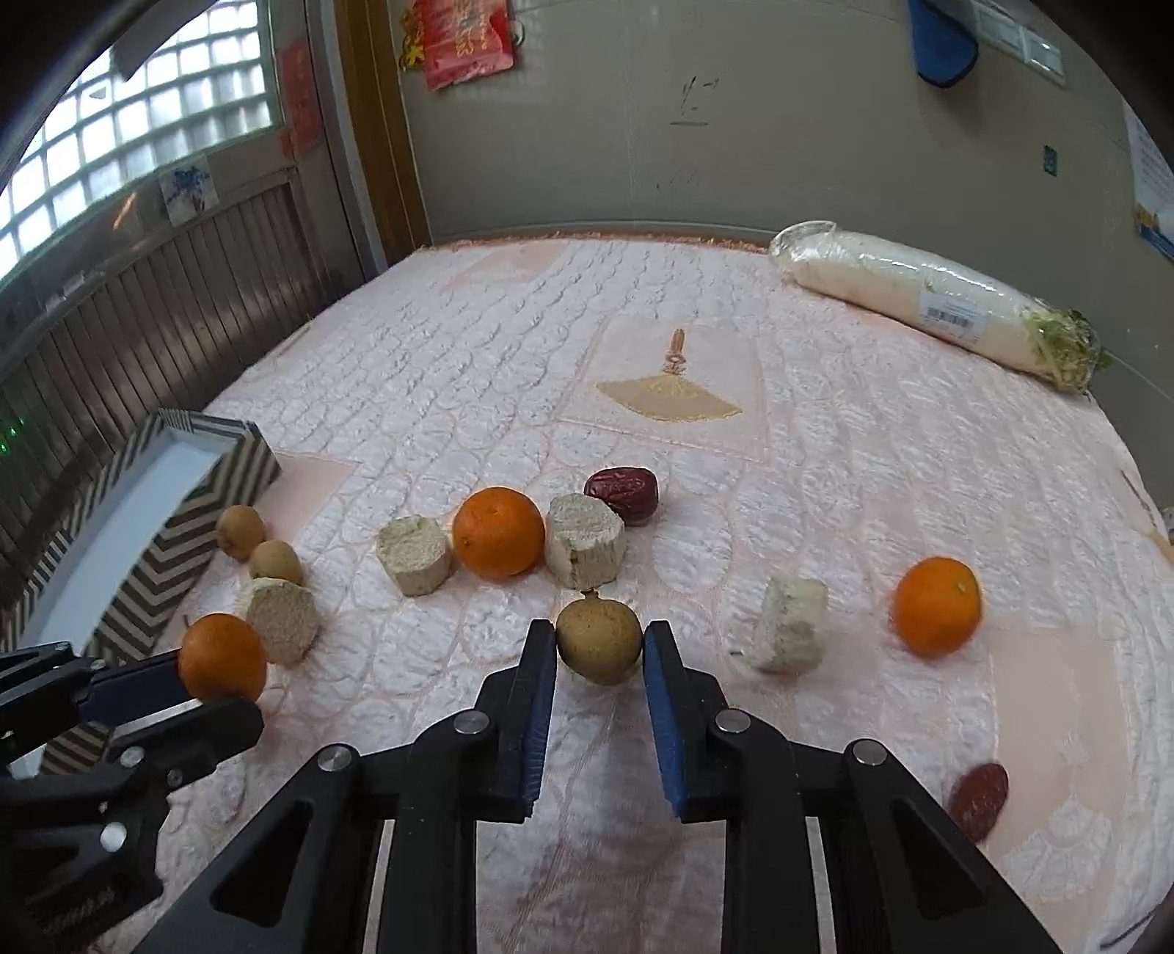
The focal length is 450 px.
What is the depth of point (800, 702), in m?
0.12
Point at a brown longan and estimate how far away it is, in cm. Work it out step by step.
Position in the image: (599, 639)
Edges: (578, 673), (618, 601)
Span in the image = √((618 − 578)² + (673 − 601)²) = 82 px
Actual span ≈ 2.3 cm
Distance = focal length × actual span ÷ span in the image = 450 × 2.3 ÷ 82 = 12.6 cm
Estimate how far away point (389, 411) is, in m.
0.25
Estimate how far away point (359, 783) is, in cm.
6.4
